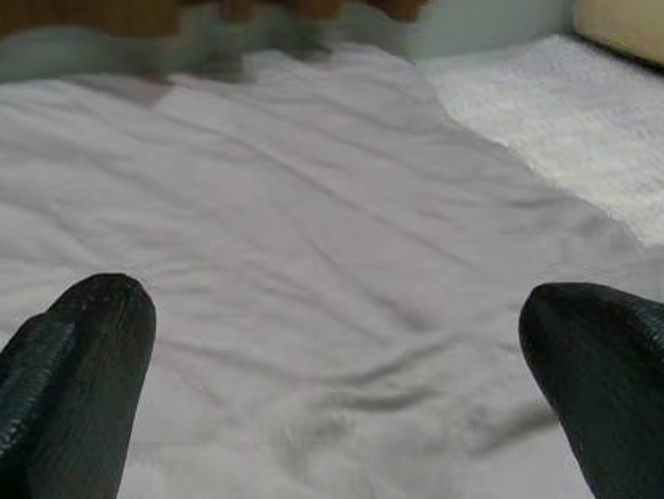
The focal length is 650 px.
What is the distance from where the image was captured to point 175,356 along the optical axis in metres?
0.442

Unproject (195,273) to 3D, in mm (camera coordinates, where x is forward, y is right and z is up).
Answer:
(523, -112, -20)

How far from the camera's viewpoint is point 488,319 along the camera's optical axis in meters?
0.416

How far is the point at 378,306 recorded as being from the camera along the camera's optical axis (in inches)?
19.16

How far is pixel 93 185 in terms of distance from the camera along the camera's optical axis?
63.2 cm

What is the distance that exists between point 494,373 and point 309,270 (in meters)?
0.201

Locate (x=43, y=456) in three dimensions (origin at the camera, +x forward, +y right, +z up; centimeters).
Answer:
(6.1, -2.8, -2.0)

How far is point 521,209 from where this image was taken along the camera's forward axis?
60.6 cm

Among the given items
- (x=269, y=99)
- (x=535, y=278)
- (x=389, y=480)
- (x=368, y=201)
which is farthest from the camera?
(x=269, y=99)

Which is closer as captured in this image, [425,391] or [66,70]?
[425,391]

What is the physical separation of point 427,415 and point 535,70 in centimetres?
77.0

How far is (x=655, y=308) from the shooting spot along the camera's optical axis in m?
0.082

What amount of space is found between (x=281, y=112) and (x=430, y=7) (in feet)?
1.216

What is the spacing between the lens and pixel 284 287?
0.510 metres

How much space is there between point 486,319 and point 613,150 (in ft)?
1.509

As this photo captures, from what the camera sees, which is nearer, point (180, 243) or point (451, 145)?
point (180, 243)

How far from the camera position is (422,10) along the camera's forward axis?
2.958 feet

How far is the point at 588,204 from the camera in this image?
61.9 centimetres

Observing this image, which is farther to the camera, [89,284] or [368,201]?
[368,201]

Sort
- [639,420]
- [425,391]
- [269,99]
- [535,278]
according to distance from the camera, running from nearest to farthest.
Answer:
1. [639,420]
2. [425,391]
3. [535,278]
4. [269,99]

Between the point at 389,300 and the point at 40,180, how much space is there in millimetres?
378

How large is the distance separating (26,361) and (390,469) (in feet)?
0.892

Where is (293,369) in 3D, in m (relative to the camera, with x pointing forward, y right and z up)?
(0.433, -0.026, -0.081)
